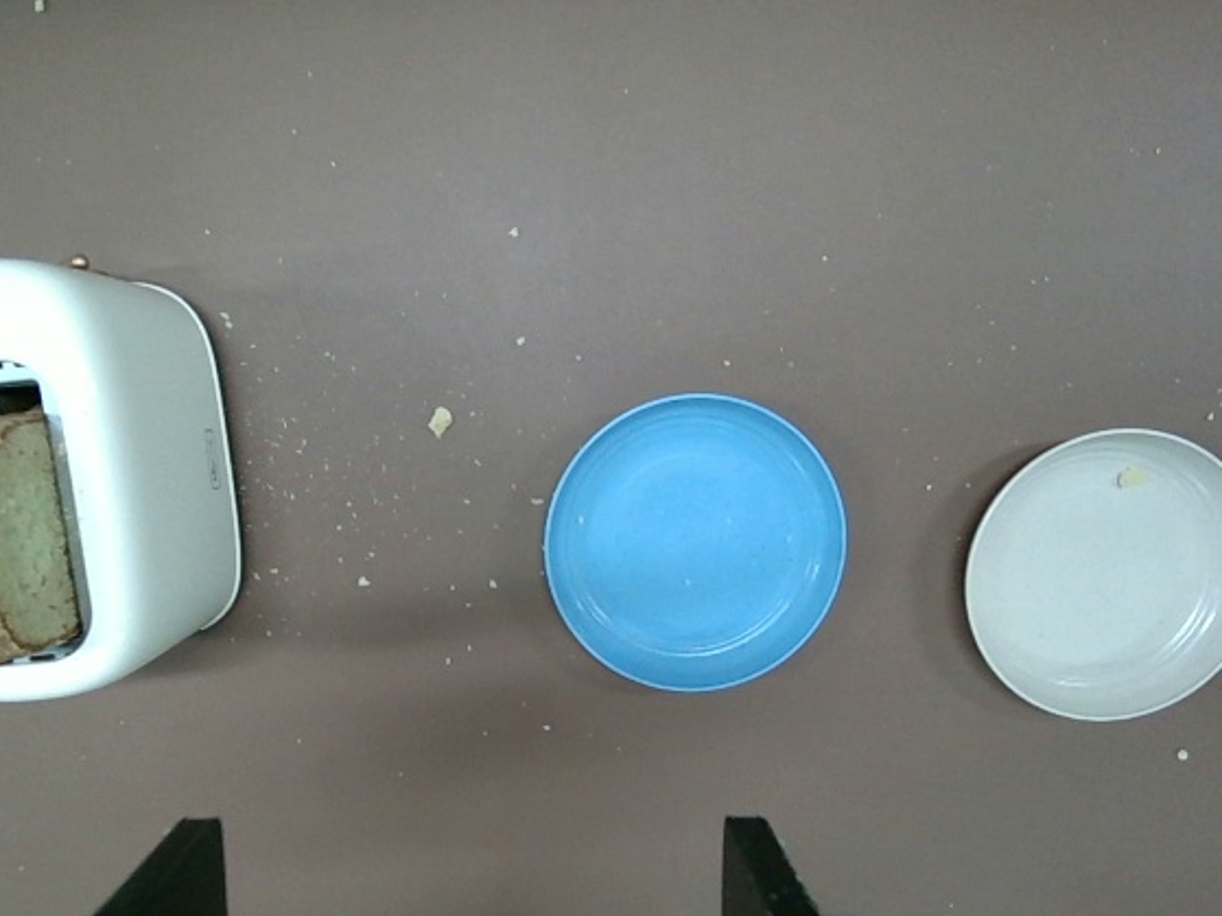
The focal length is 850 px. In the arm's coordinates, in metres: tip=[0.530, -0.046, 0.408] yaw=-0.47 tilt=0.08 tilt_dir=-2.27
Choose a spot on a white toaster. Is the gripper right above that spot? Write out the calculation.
White toaster: pixel (154, 449)
Spot straight below the gripper: (526, 503)
Gap right in the picture ≈ -0.195 m
Gap up in the picture ≈ 0.051 m
Picture right, in the arm's axes = (cos(yaw), sin(yaw)) = (cos(-0.47), sin(-0.47)) = (0.892, -0.453)
Picture up, in the arm's axes = (-sin(yaw), cos(yaw)) = (0.453, 0.892)
Move = gap right × picture right + gap up × picture up = -0.195 × (0.892, -0.453) + 0.051 × (0.453, 0.892) = (-0.151, 0.134) m
New position = tip + move = (0.530, -0.046) + (-0.151, 0.134) = (0.379, 0.088) m
Length of the move = √((-0.151)² + 0.134²) = 0.202 m
Lined up (within 0.02 m)? 0.202 ≥ 0.02, so no
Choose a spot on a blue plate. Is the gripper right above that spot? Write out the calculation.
Blue plate: pixel (696, 541)
Spot straight below the gripper: (526, 503)
Gap right in the picture ≈ 0.116 m
Gap up in the picture ≈ -0.027 m
Picture right, in the arm's axes = (cos(yaw), sin(yaw)) = (cos(-0.47), sin(-0.47)) = (0.892, -0.453)
Picture up, in the arm's axes = (-sin(yaw), cos(yaw)) = (0.453, 0.892)
Move = gap right × picture right + gap up × picture up = 0.116 × (0.892, -0.453) + (-0.027) × (0.453, 0.892) = (0.091, -0.077) m
New position = tip + move = (0.530, -0.046) + (0.091, -0.077) = (0.621, -0.123) m
Length of the move = √(0.091² + (-0.077)²) = 0.119 m
Lined up (within 0.02 m)? 0.119 ≥ 0.02, so no
